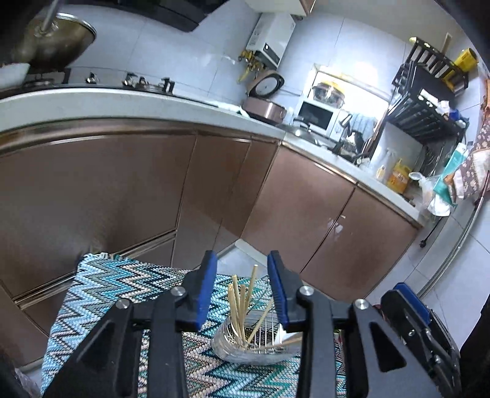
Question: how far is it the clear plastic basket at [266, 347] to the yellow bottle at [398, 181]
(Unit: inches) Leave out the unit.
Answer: 54.4

